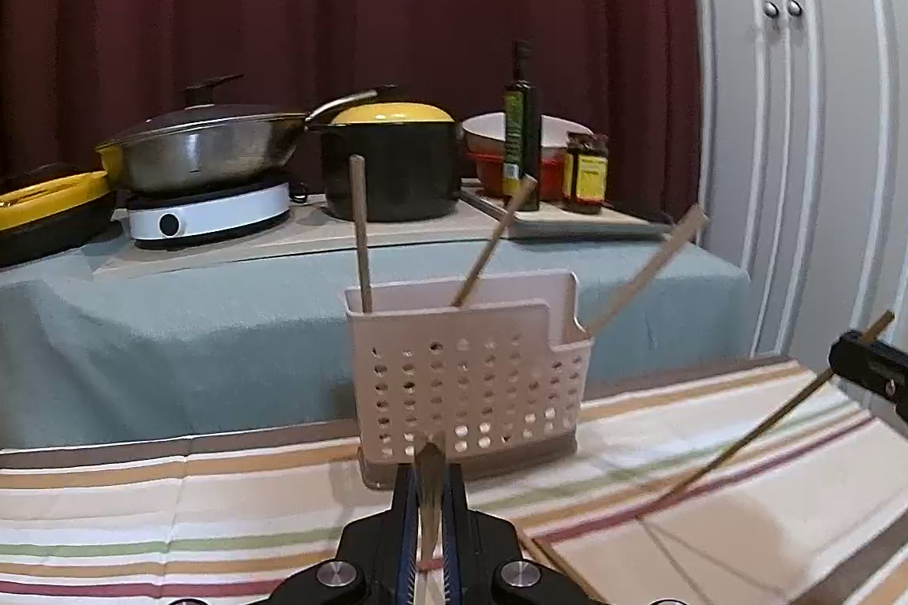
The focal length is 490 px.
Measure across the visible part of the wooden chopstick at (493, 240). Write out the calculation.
True size ≈ 9.8 cm
Opposite edges: (453, 306), (533, 177)
Apparent size = √((533 − 453)² + (306 − 177)²) = 152 px
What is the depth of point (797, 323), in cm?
84.0
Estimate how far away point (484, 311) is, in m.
0.33
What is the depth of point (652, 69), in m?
0.84
